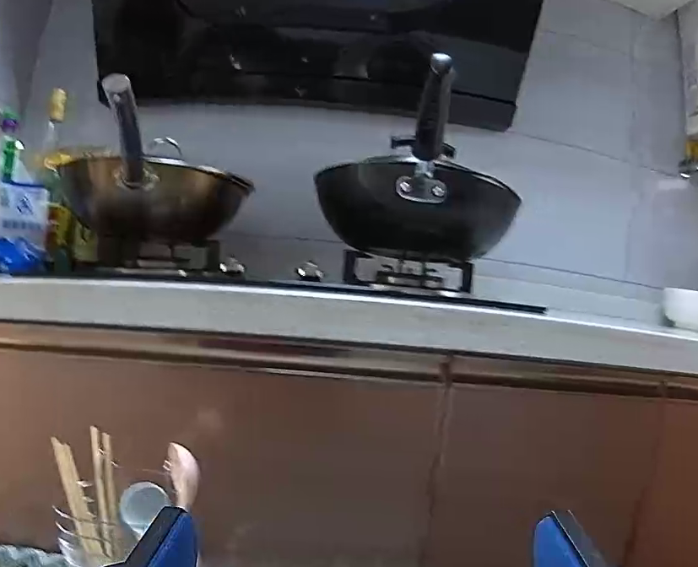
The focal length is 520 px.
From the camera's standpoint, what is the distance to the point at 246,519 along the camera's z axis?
0.533m

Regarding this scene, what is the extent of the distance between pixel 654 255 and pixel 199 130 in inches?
43.60

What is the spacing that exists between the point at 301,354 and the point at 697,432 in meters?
0.526

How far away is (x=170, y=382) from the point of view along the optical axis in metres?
0.522

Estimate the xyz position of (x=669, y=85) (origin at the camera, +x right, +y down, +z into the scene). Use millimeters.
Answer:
(835, -571, 1134)

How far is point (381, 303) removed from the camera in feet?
1.717

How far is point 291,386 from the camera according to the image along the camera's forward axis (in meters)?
0.528

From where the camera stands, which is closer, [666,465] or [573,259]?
[666,465]

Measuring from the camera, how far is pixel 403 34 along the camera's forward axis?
3.102ft

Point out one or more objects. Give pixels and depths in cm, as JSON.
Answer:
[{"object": "holder", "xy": [101, 544], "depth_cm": 43.1}]

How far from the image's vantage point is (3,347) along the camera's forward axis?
0.511 meters

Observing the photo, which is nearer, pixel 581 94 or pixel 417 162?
pixel 417 162

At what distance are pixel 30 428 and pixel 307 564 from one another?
0.370 meters

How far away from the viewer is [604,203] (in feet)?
3.712

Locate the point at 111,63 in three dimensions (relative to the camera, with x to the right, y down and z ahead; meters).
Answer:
(-0.499, -0.489, 0.964)

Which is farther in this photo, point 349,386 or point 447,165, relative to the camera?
point 447,165

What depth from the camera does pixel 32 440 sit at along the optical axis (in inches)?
20.35

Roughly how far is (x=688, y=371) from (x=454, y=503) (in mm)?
340
